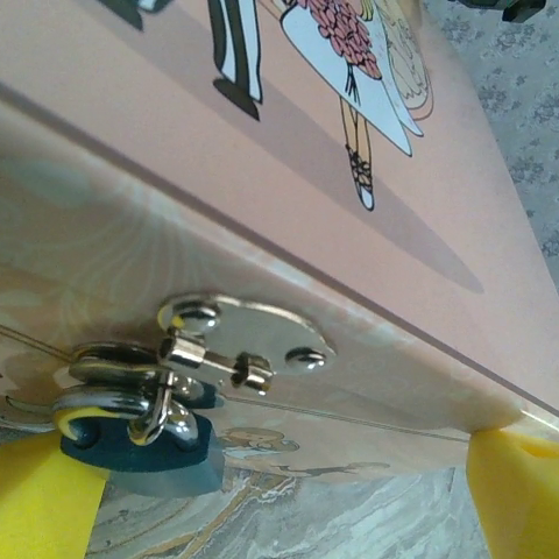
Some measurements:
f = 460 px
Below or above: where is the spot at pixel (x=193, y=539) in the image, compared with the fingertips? below
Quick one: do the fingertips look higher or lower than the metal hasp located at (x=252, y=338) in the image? lower
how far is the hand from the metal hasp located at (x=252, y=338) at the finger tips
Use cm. 4
